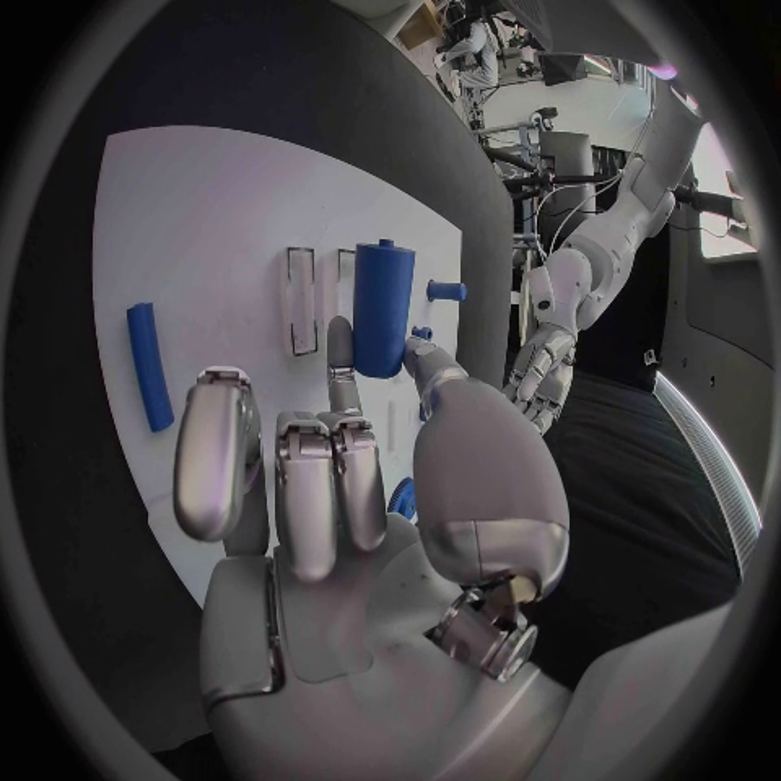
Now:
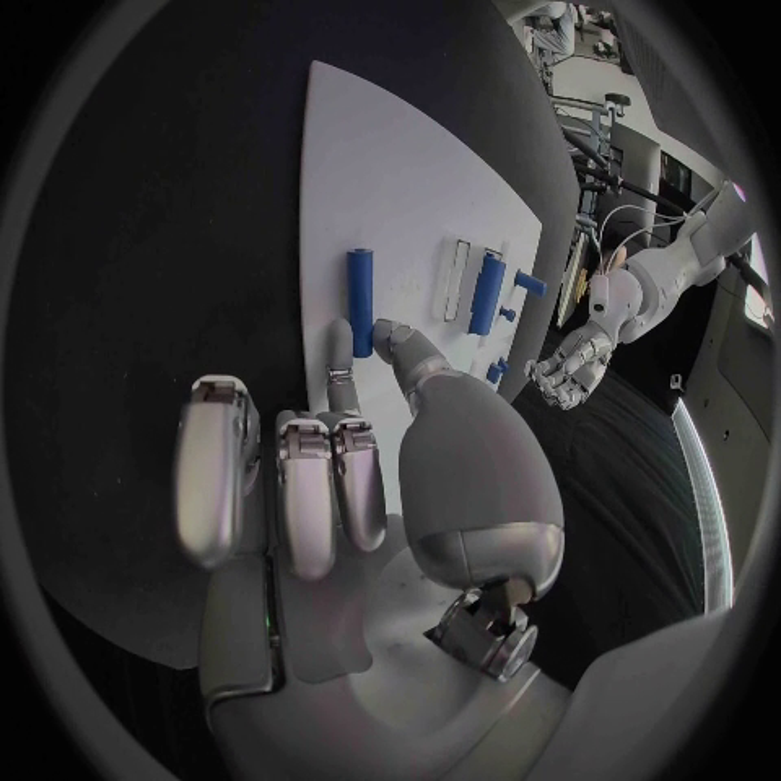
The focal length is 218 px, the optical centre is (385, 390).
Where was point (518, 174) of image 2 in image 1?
[406, 173]
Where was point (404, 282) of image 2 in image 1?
[222, 318]
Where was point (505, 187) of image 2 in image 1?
[383, 186]
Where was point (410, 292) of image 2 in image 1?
[236, 328]
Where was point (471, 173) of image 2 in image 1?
[314, 174]
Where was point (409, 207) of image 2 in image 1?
[214, 230]
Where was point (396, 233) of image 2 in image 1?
[199, 263]
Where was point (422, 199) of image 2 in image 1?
[233, 216]
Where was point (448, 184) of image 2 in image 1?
[275, 192]
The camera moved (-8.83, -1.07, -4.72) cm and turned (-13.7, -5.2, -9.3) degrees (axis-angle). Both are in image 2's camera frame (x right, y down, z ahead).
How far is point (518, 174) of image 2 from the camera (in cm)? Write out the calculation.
In image 1: (406, 173)
Lens distortion: too large to triangulate
Estimated depth: about 18.4 cm
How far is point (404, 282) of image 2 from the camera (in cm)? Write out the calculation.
In image 1: (222, 318)
Lens distortion: too large to triangulate
Estimated depth: about 14.4 cm
